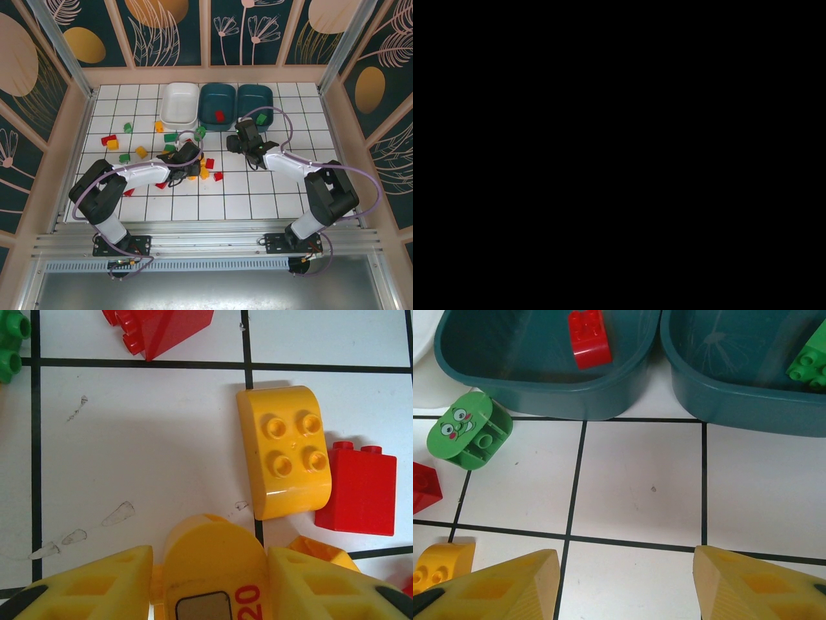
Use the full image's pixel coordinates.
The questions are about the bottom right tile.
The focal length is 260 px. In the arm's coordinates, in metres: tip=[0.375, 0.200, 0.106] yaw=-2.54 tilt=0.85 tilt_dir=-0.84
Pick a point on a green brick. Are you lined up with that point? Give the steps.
Green brick: pixel (810, 358)
Where the gripper would land, going straight down: (644, 564)
Error right in the image ≈ 0.127 m
Error up in the image ≈ 0.134 m
Image right, in the arm's axes = (cos(yaw), sin(yaw)) = (cos(-2.54), sin(-2.54)) = (-0.824, -0.566)
Image up, in the arm's axes = (-sin(yaw), cos(yaw)) = (0.566, -0.824)
Move = error right * image right + error up * image up = 0.127 * (-0.824, -0.566) + 0.134 * (0.566, -0.824) = (-0.029, -0.182) m
Goal = tip + move = (0.375, 0.200) + (-0.029, -0.182) = (0.346, 0.018) m
Length of the move = sqrt((-0.029)^2 + (-0.182)^2) = 0.184 m
Lined up (within 0.02 m)? 0.184 >= 0.02, so no
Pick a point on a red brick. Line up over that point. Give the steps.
Red brick: pixel (588, 339)
Where the gripper would land, going straight down: (644, 564)
Error right in the image ≈ -0.037 m
Error up in the image ≈ 0.183 m
Image right, in the arm's axes = (cos(yaw), sin(yaw)) = (cos(-2.54), sin(-2.54)) = (-0.824, -0.566)
Image up, in the arm's axes = (-sin(yaw), cos(yaw)) = (0.566, -0.824)
Move = error right * image right + error up * image up = -0.037 * (-0.824, -0.566) + 0.183 * (0.566, -0.824) = (0.134, -0.130) m
Goal = tip + move = (0.375, 0.200) + (0.134, -0.130) = (0.509, 0.070) m
Length of the move = sqrt(0.134^2 + (-0.130)^2) = 0.187 m
Already lined up (within 0.02 m)? 0.187 >= 0.02, so no
